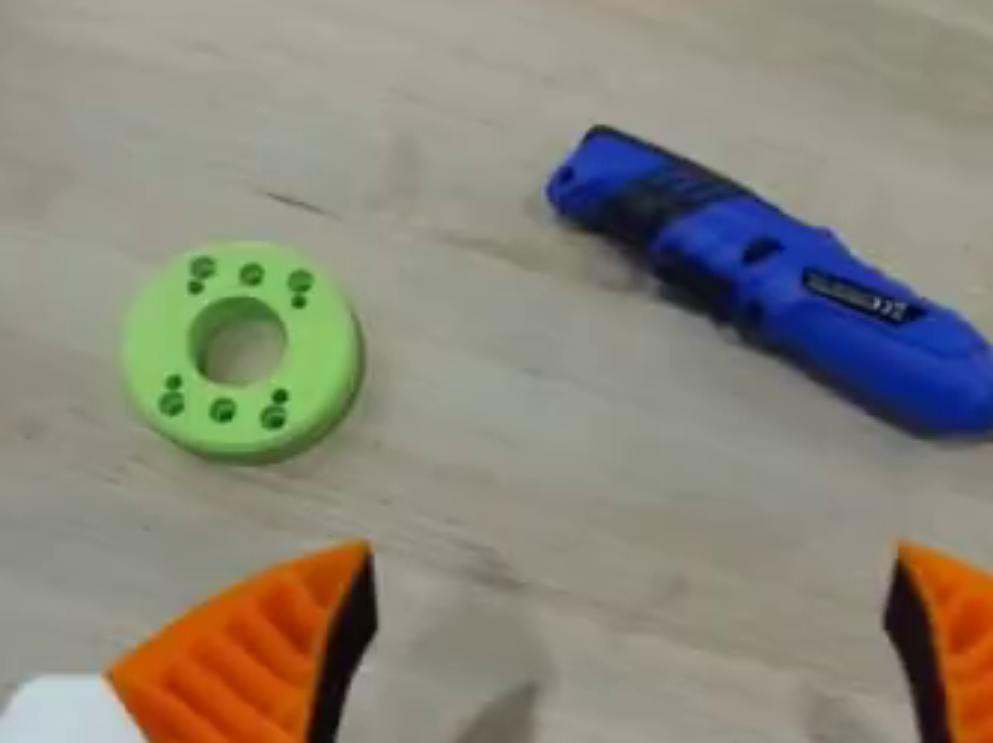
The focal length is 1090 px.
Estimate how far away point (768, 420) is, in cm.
46.3
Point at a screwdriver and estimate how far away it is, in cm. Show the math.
Position in the image: (783, 277)
Edges: (770, 353), (840, 239)
Size in pixels = sqrt((840 - 770)^2 + (353 - 239)^2) = 134 px
True size: about 5.4 cm
Depth = focal length * true size / size in pixels = 1090 * 5.4 / 134 = 43.9 cm
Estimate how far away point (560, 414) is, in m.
0.456
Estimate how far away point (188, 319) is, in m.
0.430
